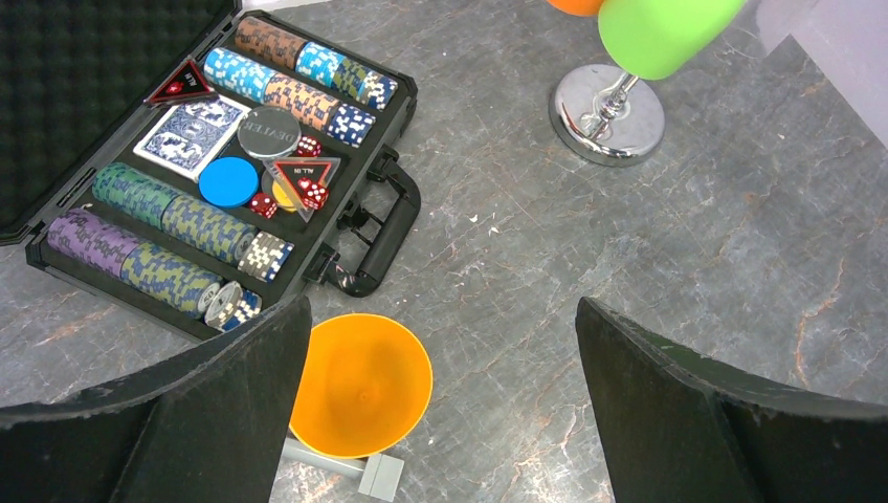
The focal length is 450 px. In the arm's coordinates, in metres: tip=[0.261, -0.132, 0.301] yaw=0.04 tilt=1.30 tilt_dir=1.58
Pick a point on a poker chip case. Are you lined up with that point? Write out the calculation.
Poker chip case: at (93, 51)
Going straight down, the gripper lands at: (420, 374)
Offset right in the image ≈ -0.291 m
Offset up in the image ≈ 0.279 m
Image right, in the arm's axes = (cos(yaw), sin(yaw)) = (cos(0.04), sin(0.04)) = (0.999, 0.040)
Image up, in the arm's axes = (-sin(yaw), cos(yaw)) = (-0.040, 0.999)
Move = offset right × image right + offset up × image up = -0.291 × (0.999, 0.040) + 0.279 × (-0.040, 0.999) = (-0.302, 0.267) m
Goal = tip + move = (0.261, -0.132) + (-0.302, 0.267) = (-0.041, 0.135) m
Distance to move = √((-0.302)² + 0.267²) = 0.403 m
Lined up (within 0.02 m)? 0.403 ≥ 0.02, so no
